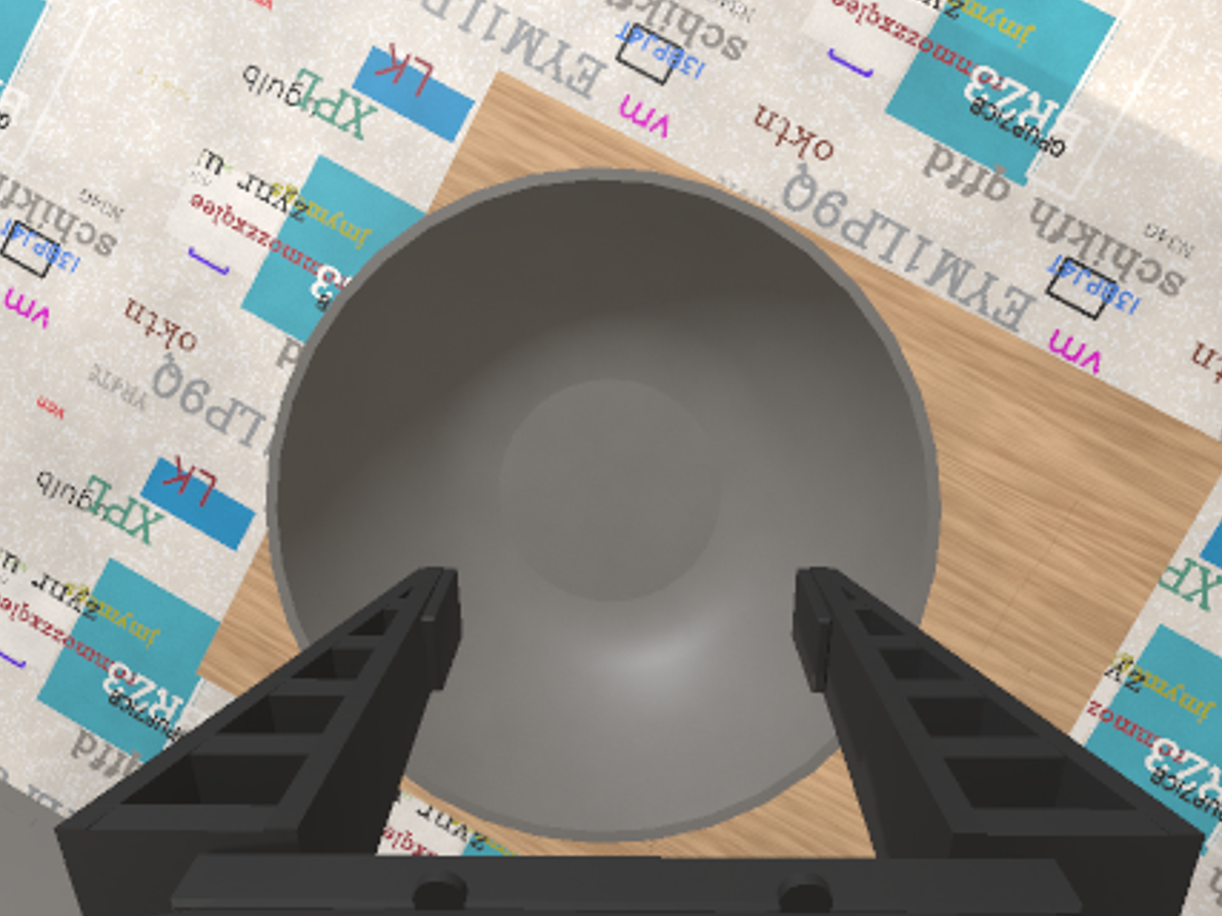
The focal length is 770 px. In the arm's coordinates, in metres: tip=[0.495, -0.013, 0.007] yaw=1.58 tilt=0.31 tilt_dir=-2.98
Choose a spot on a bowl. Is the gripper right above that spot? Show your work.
Bowl: pixel (605, 490)
Going straight down, the gripper lands at: (644, 523)
Error right in the image ≈ -0.012 m
Error up in the image ≈ 0.010 m
Image right, in the arm's axes = (cos(yaw), sin(yaw)) = (cos(1.58), sin(1.58)) = (-0.009, 1.000)
Image up, in the arm's axes = (-sin(yaw), cos(yaw)) = (-1.000, -0.009)
Move = error right * image right + error up * image up = -0.012 * (-0.009, 1.000) + 0.010 * (-1.000, -0.009) = (-0.010, -0.012) m
Target = tip + move = (0.495, -0.013) + (-0.010, -0.012) = (0.485, -0.025) m
Length of the move = sqrt((-0.010)^2 + (-0.012)^2) = 0.016 m
Lined up (within 0.02 m)? 0.016 < 0.02, so yes
